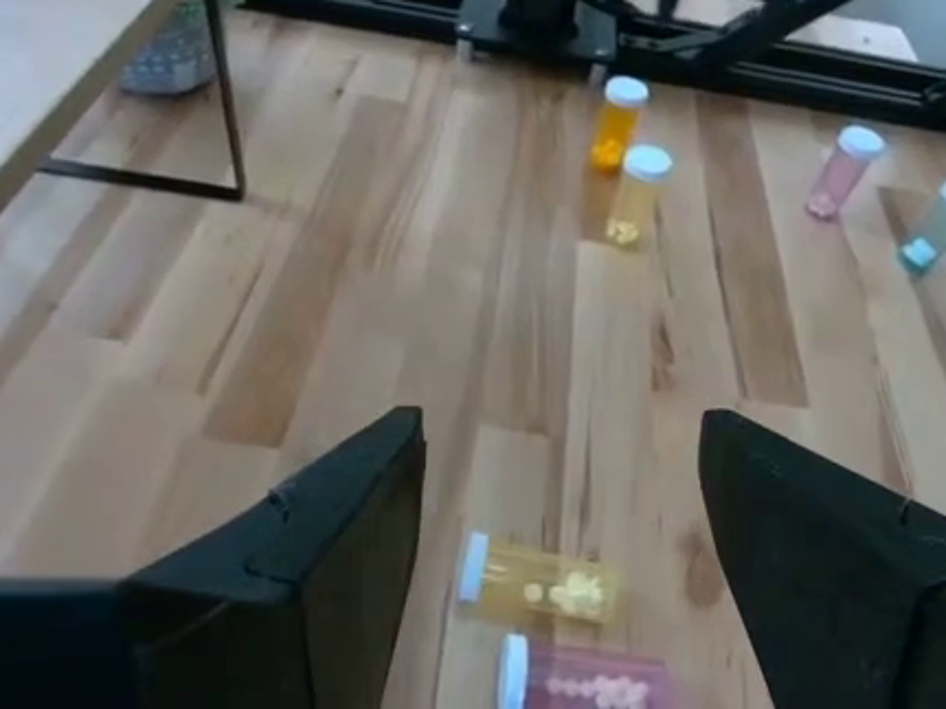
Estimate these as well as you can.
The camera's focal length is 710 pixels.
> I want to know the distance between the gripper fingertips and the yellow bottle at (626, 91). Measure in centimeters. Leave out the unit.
38.4
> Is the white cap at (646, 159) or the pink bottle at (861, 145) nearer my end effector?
white cap
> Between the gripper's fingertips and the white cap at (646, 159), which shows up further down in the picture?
the gripper's fingertips
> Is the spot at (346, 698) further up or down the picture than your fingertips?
down
